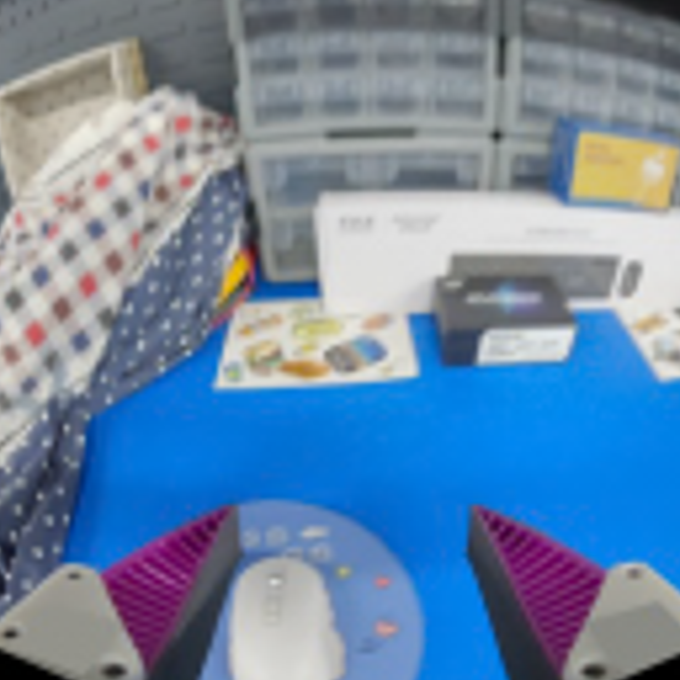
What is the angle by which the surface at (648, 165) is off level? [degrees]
90 deg.
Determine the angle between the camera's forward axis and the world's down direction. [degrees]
50 deg.
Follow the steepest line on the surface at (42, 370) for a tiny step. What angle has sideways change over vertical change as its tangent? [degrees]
7 deg.
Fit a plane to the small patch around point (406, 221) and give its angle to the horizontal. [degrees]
86 deg.
